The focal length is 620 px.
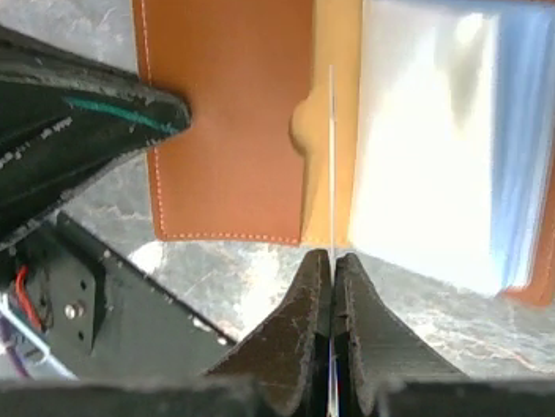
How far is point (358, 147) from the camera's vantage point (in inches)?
8.62

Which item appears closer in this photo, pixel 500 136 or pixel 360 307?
pixel 360 307

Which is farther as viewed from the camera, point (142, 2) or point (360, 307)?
point (142, 2)

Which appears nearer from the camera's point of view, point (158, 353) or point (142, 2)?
point (142, 2)

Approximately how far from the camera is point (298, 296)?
0.115m

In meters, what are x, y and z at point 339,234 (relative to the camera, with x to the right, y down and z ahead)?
(0.025, 0.010, 0.242)

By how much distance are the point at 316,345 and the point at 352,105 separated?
0.134 meters

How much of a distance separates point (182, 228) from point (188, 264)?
9.1cm

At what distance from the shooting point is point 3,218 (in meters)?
0.195

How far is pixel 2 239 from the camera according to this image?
193 millimetres

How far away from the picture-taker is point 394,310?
0.250 meters

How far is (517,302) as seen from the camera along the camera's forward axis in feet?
0.700

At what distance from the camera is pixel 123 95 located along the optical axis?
0.645ft

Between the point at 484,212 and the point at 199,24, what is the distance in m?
0.110

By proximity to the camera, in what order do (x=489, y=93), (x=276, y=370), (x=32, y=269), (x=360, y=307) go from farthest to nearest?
1. (x=32, y=269)
2. (x=489, y=93)
3. (x=360, y=307)
4. (x=276, y=370)

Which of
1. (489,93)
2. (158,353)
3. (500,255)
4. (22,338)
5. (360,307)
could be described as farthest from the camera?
(22,338)

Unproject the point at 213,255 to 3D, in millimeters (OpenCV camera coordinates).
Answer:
(-31, 23, 314)

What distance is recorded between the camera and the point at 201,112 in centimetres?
21.5

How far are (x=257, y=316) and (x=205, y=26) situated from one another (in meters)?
0.154

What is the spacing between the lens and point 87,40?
1.078ft

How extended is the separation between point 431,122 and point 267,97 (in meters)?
0.056

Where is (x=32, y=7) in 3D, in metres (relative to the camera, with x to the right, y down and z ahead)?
(-0.134, -0.111, 0.352)

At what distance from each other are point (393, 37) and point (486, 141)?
4.4cm
